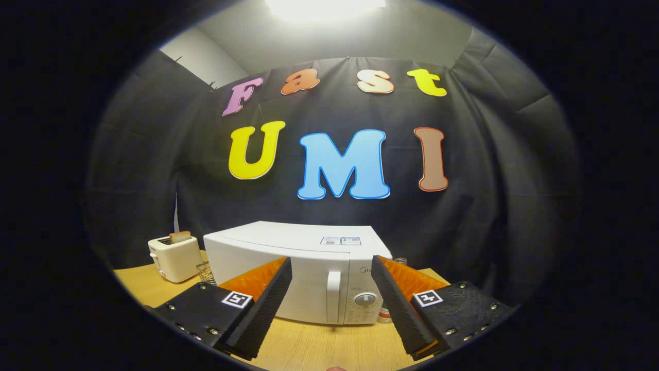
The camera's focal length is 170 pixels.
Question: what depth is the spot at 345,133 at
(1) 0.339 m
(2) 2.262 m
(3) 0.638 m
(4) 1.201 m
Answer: (3)

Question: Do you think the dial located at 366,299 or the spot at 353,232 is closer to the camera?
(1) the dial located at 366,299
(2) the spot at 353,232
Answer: (1)

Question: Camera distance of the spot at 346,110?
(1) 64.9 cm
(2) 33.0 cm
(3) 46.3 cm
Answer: (1)

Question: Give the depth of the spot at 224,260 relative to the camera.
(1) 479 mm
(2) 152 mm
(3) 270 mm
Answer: (3)

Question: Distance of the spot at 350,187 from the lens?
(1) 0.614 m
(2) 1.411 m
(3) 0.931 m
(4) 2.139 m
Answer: (1)

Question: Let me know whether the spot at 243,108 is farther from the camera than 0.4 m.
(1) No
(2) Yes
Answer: (2)

